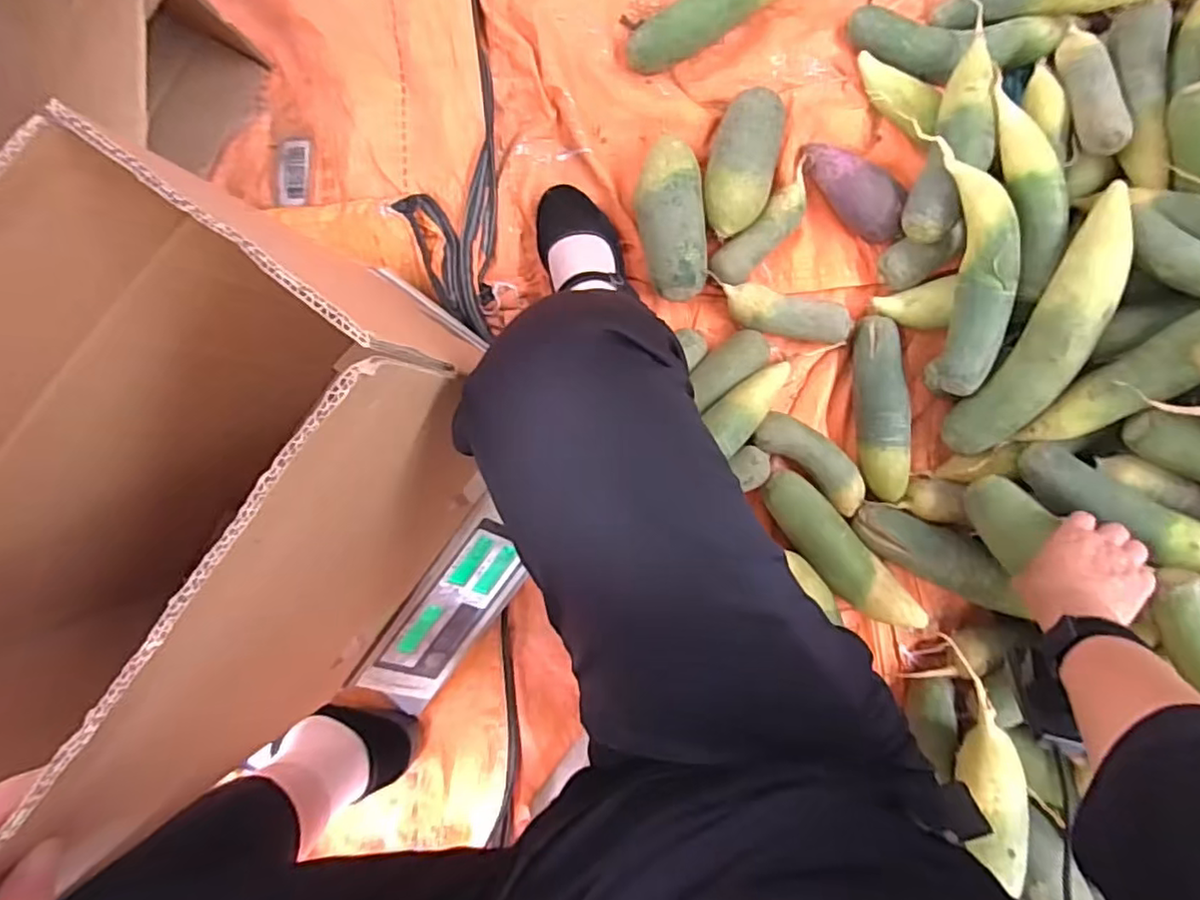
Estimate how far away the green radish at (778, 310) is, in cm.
68.9
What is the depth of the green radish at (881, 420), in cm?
68.1
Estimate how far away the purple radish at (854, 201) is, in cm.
70.3
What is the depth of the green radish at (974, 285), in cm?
62.8
